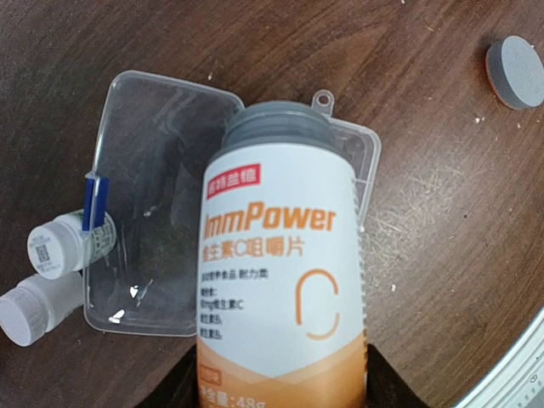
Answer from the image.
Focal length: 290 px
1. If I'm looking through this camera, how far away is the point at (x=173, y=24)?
13.3 cm
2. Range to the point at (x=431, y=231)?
15.8 cm
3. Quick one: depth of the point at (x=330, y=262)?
6.8 cm
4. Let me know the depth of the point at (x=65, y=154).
14.1 cm
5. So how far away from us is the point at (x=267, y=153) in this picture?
7.4 cm
